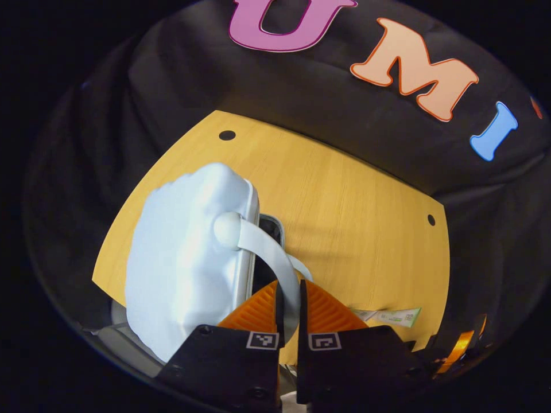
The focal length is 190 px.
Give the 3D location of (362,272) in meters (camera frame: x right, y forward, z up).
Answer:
(0.224, 0.414, -0.197)

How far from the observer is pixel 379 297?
38.2 centimetres

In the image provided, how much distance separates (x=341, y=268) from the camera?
1.350 ft

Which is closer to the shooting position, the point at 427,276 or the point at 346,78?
the point at 346,78

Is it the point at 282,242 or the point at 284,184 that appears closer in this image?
the point at 282,242

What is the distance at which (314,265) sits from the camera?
0.405 meters

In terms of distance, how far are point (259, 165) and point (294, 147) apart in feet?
0.496

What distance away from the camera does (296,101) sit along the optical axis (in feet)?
1.547

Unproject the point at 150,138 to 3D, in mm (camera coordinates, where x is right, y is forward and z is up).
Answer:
(-627, 693, 377)

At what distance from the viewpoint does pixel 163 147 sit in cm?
78.2

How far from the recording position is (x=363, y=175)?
1.898 ft

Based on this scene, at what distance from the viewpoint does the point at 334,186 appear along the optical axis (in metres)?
0.531

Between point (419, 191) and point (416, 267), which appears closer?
point (416, 267)

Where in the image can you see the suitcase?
(186, 264)

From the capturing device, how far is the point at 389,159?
543mm

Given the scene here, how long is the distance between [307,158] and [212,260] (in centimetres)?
51.5

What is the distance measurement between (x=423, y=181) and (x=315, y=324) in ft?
2.524

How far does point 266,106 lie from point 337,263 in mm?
581
